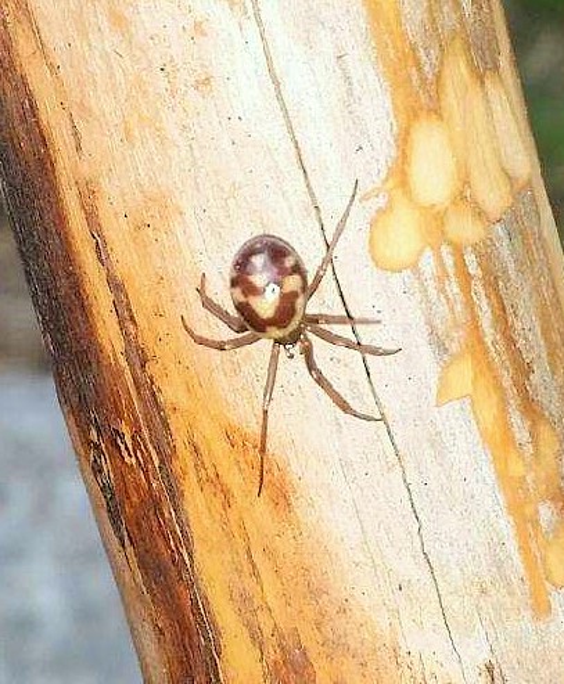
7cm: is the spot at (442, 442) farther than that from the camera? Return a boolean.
True
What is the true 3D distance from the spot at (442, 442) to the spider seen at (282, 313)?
Straight line: 1.7cm.
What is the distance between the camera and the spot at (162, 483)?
Depth: 16.5cm.
